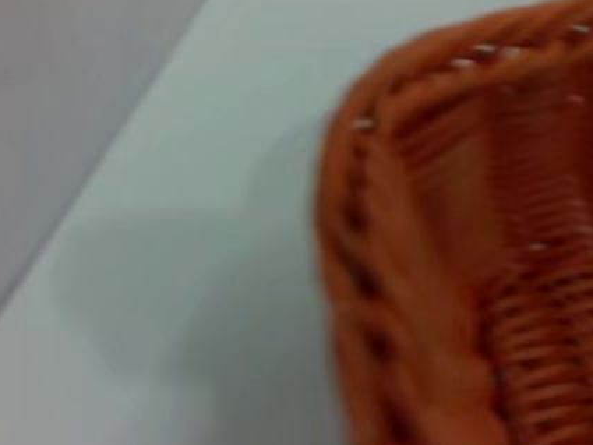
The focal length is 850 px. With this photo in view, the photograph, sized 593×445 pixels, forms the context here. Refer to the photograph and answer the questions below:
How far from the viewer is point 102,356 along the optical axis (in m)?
0.29

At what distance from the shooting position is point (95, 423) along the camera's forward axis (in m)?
0.29

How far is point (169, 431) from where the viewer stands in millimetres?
283

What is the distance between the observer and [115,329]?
0.30m

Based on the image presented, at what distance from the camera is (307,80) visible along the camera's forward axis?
32.0cm
